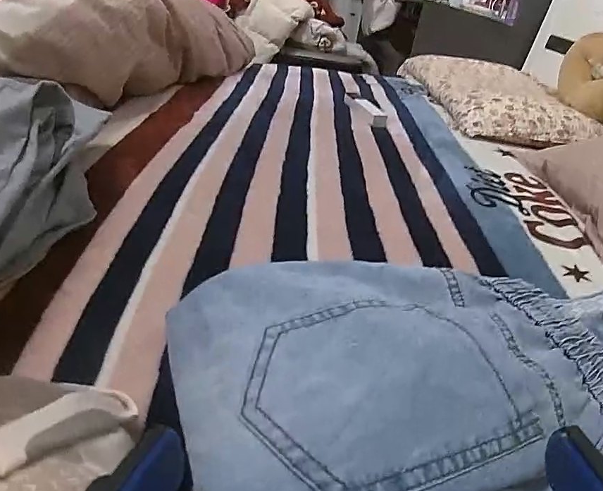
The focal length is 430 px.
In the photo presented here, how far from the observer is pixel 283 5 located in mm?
1656

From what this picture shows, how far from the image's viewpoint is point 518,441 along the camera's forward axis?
15.8 cm

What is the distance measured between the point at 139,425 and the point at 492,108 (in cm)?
83.4

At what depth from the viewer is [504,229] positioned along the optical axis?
483mm

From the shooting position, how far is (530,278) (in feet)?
1.313

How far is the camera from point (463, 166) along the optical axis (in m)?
0.642

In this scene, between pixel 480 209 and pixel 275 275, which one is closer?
pixel 275 275

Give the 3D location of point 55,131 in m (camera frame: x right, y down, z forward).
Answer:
(-0.215, -0.104, 0.323)

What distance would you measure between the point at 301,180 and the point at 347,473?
418 millimetres

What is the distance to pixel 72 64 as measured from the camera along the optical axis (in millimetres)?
542

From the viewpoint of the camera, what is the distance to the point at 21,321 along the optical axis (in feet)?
0.884

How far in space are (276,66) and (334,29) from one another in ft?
2.591

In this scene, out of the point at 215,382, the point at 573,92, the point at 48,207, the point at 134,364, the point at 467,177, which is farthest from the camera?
the point at 573,92

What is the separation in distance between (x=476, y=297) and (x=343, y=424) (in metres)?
0.149

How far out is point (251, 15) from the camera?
5.611ft

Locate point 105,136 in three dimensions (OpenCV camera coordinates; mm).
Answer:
(-298, -169, 591)

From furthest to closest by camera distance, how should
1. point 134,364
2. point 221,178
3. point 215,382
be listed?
point 221,178
point 134,364
point 215,382

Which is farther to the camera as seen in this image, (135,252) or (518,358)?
(135,252)

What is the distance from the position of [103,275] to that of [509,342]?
302 millimetres

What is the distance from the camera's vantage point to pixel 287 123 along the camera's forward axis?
0.716 m

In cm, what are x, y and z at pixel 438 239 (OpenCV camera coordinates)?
(14.4, -0.8, 44.2)

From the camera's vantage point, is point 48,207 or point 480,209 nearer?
point 48,207

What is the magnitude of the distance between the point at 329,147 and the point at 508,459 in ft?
1.785
